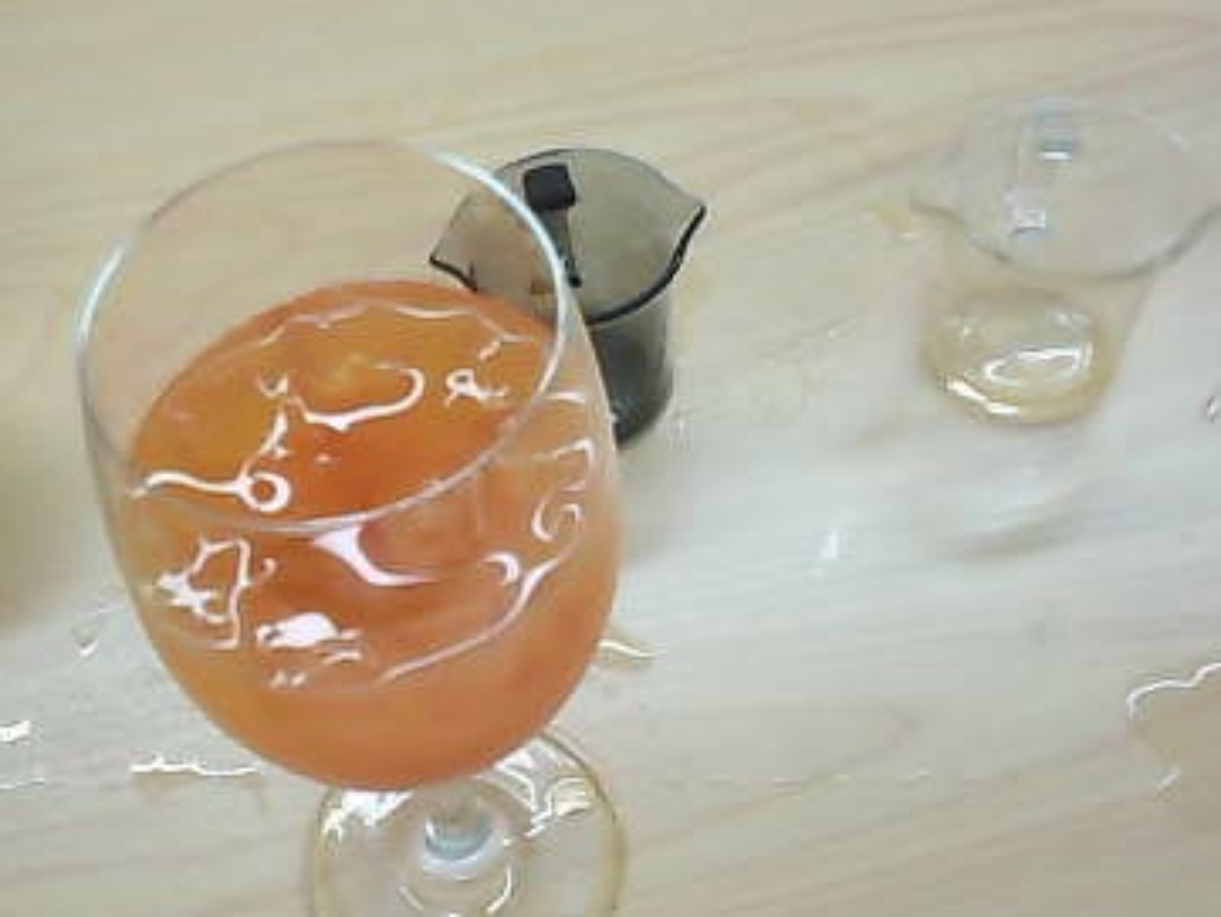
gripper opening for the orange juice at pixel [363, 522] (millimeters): 73
